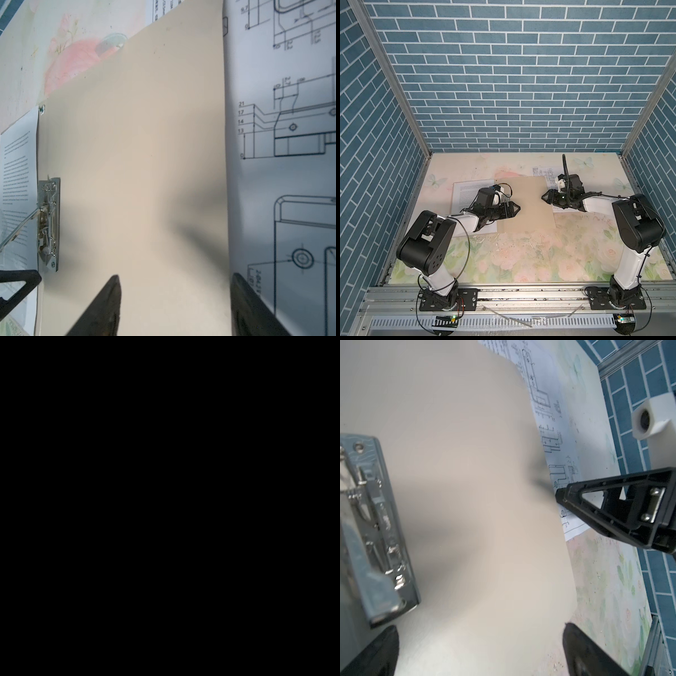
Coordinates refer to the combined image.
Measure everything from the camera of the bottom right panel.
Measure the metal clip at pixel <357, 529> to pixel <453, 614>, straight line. ~8.0 cm
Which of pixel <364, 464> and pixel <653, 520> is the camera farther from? pixel <653, 520>
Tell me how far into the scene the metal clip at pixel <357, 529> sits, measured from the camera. ~8.8 cm
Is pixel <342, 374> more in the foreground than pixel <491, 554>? yep
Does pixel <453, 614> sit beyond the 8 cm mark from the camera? yep
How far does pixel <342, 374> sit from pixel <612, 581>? ~47.5 cm
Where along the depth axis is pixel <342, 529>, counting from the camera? ~8.3 cm
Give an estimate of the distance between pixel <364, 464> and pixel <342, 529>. ~3.7 cm
